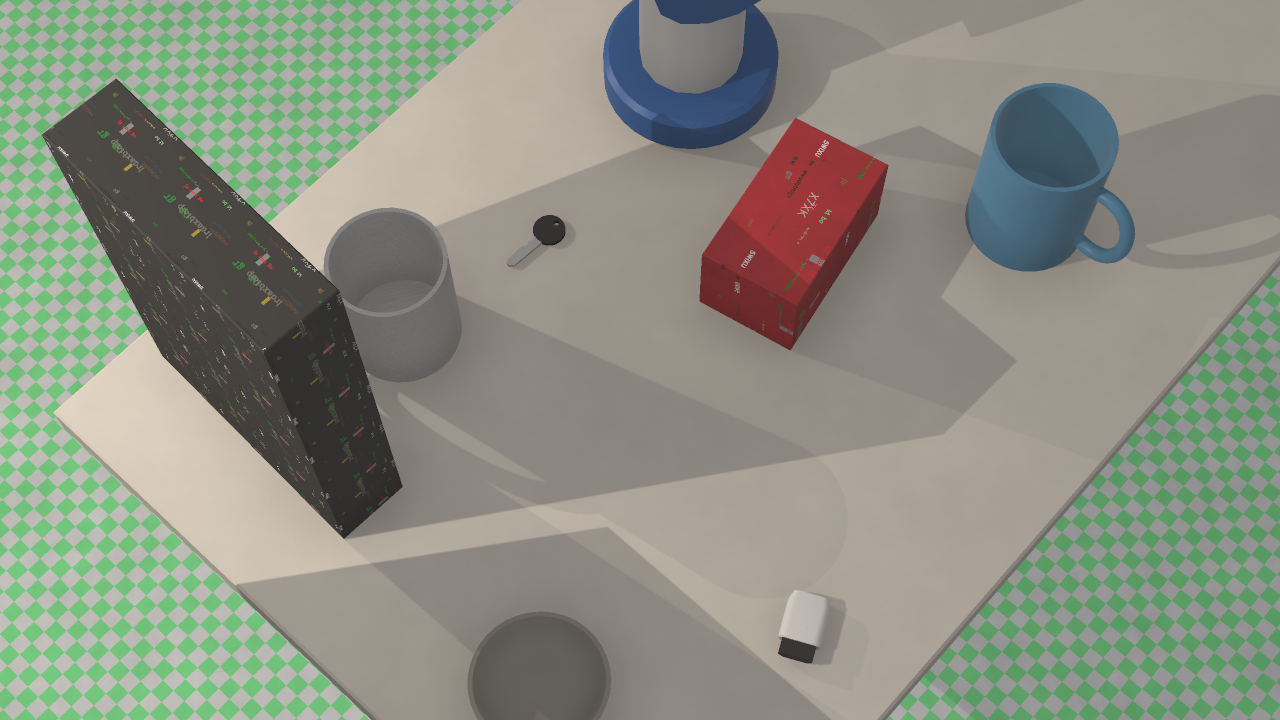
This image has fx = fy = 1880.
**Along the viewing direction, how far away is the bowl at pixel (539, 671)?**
About 1.16 meters

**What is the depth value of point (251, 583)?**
About 1.19 meters

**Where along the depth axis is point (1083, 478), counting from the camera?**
About 1.22 meters

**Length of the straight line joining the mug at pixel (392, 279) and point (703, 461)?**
About 0.25 meters

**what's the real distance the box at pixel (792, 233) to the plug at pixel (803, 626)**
About 0.25 meters

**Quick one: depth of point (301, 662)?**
About 1.94 meters

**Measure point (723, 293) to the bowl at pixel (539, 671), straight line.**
About 0.28 meters

